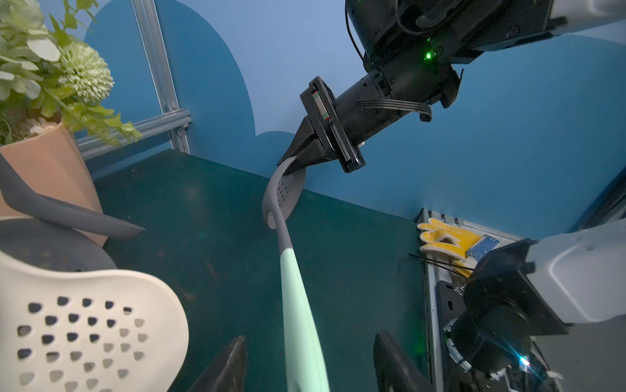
Before grasping the skimmer at column 286, row 194, should you move the gripper right?
[A] No
[B] Yes
Answer: A
What is the projected distance from the fingertips to the skimmer at column 286, row 194 along the approach direction?
[A] 631 millimetres
[B] 116 millimetres
[C] 358 millimetres
[D] 204 millimetres
Answer: D
